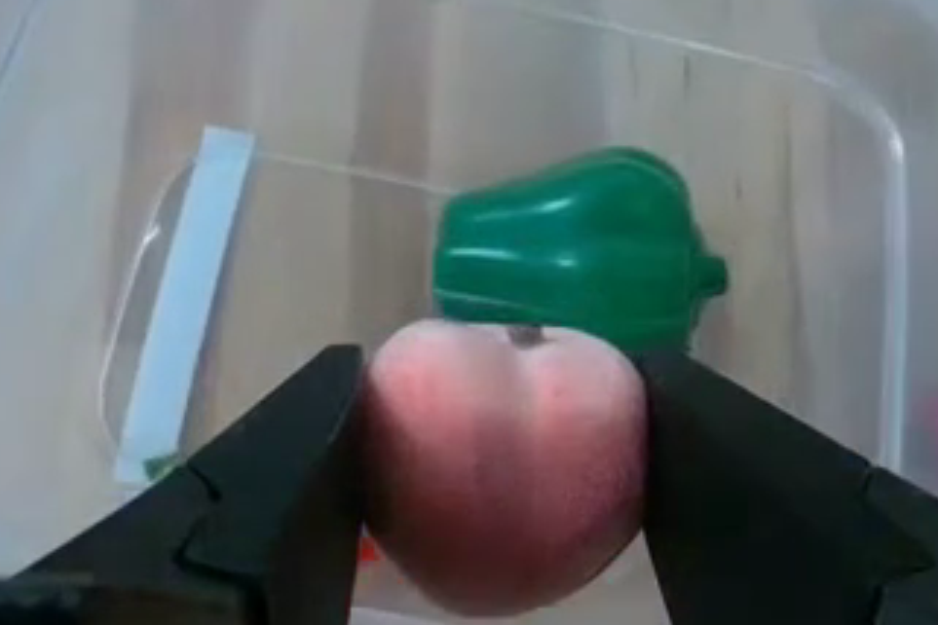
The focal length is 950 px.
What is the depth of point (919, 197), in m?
0.16
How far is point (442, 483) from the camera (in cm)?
9.0
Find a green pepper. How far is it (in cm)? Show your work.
Pixel: (568, 249)
Edges: (441, 215), (725, 267)
Size in the image = √((725 − 441)² + (267 − 215)²) = 289 px
True size ≈ 5.8 cm
Depth = focal length × true size ÷ size in the image = 950 × 5.8 ÷ 289 = 19.1 cm
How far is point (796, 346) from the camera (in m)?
0.22
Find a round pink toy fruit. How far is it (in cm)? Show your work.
Pixel: (501, 407)
Edges: (505, 328), (505, 614)
Size in the image = 614 − 328 = 286 px
True size ≈ 2.9 cm
Depth = focal length × true size ÷ size in the image = 950 × 2.9 ÷ 286 = 9.6 cm
